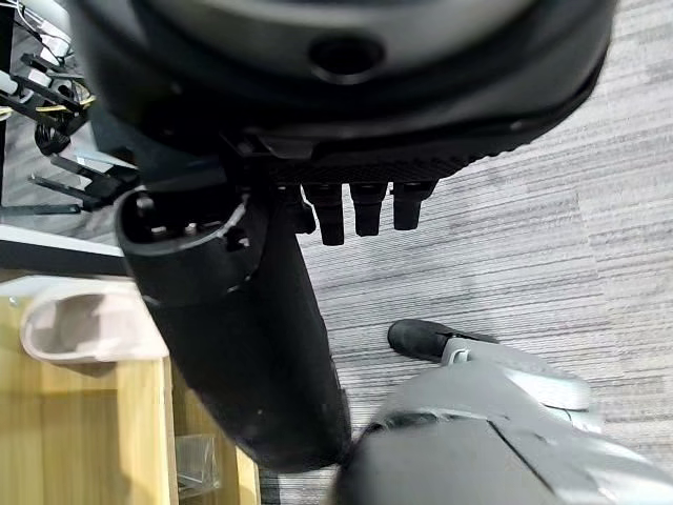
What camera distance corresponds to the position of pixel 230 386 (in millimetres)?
69

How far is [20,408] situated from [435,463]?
21.76 inches

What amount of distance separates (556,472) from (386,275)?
1.680ft

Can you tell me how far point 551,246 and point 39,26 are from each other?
1326 mm

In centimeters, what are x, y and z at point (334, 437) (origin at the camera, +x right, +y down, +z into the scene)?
(0.1, 4.8, 8.9)

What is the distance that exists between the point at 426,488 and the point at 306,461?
0.103 ft

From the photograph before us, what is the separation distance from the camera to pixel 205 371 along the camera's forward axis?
0.067 metres

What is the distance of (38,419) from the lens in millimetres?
422

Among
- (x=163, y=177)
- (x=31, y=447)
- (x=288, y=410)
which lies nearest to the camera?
(x=163, y=177)

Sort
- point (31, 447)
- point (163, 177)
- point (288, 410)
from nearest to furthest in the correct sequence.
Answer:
point (163, 177), point (288, 410), point (31, 447)

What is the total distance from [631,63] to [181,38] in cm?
76.6

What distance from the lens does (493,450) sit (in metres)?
0.092

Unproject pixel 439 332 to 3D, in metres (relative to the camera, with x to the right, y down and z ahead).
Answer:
(0.177, 0.116, 0.535)

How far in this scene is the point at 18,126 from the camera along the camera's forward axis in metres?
0.952

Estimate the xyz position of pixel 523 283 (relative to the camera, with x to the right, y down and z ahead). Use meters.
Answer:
(0.314, 0.033, 0.528)

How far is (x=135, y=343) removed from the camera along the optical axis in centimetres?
36.5

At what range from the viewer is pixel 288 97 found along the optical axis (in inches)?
1.77

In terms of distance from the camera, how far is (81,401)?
0.415 metres

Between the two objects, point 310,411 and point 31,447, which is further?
point 31,447

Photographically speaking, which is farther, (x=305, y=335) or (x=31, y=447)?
(x=31, y=447)

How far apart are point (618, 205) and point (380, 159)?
24.80 inches

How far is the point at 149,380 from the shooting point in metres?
0.388

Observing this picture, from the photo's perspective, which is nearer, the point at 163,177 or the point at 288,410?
the point at 163,177
